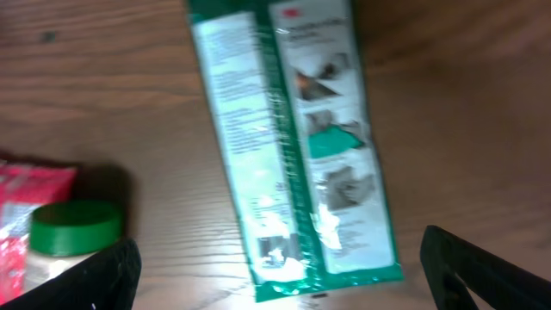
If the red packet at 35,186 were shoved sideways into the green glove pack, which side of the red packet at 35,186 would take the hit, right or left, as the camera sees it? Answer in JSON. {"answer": "right"}
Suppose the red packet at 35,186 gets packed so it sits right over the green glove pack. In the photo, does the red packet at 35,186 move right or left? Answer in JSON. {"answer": "right"}
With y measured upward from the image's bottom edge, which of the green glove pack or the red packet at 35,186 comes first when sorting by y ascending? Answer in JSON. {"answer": "the red packet"}
